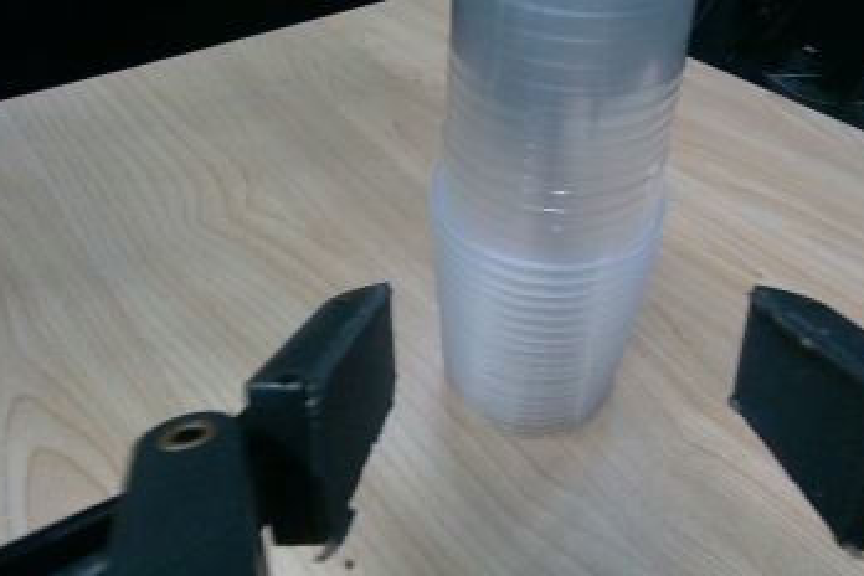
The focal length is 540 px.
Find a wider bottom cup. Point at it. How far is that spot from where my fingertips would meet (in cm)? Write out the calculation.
Where the fingertips would meet: pixel (555, 328), depth ≈ 11.2 cm
Wider bottom cup: pixel (537, 316), depth ≈ 15.3 cm
Forward = object depth - fingertip depth = 15.3 - 11.2 = 4.1 cm
Right of the fingertips ≈ -0.2 cm
Down from the fingertips ≈ -0.1 cm
Straight-line distance = √(forward² + right² + down²) = √(4.1² + (-0.2)² + (-0.1)²) = 4.1 cm
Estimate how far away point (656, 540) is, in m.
0.182
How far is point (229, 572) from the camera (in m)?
0.047
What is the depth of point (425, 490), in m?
0.189
